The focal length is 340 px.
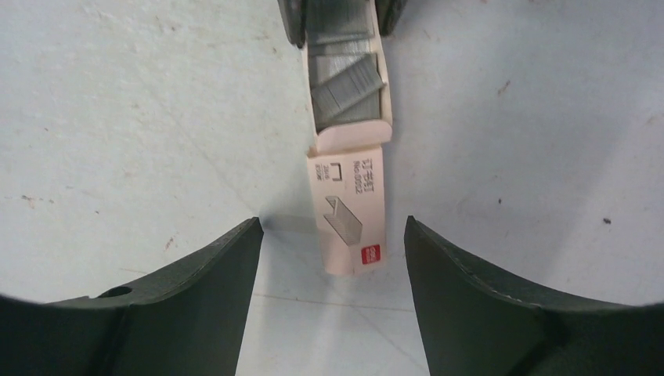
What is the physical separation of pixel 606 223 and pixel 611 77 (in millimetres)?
75

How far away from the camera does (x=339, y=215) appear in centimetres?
13.8

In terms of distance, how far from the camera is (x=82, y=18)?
0.398 ft

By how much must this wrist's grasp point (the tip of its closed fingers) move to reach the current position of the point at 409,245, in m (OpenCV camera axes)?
(0.032, 0.006, -0.013)

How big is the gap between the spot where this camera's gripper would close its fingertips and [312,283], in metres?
0.039

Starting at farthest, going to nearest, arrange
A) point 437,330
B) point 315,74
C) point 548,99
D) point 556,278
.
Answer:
1. point 556,278
2. point 548,99
3. point 315,74
4. point 437,330

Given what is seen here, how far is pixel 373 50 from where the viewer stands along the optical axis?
0.409 feet

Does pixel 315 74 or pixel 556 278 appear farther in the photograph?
pixel 556 278

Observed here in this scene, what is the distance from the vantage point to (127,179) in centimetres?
14.3

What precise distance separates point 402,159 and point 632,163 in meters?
0.115

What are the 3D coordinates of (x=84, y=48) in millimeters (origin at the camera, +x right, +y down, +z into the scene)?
(-94, -52, 125)

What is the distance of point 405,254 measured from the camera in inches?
6.06

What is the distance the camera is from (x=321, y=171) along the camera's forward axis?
0.132 metres

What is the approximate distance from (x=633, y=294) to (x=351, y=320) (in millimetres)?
163

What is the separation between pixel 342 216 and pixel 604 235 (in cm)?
14.4

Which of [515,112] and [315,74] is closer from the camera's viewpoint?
[315,74]

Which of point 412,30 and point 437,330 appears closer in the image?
point 437,330

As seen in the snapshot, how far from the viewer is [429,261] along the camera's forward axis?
0.361 feet

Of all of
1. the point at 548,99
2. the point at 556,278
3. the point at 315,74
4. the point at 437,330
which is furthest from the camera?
the point at 556,278

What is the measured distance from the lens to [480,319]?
73 millimetres

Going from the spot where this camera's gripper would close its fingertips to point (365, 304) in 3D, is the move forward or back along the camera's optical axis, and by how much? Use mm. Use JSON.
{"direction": "forward", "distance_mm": 28}

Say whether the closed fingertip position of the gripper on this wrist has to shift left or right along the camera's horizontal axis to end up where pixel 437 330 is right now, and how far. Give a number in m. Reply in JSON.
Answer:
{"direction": "right", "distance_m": 0.033}

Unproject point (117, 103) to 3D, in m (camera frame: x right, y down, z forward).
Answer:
(-0.086, -0.034, 0.132)

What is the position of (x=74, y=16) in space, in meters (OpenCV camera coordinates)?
(-0.094, -0.062, 0.121)

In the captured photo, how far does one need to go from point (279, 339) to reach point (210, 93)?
0.129 meters

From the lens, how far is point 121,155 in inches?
5.49

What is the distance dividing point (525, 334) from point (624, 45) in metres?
0.152
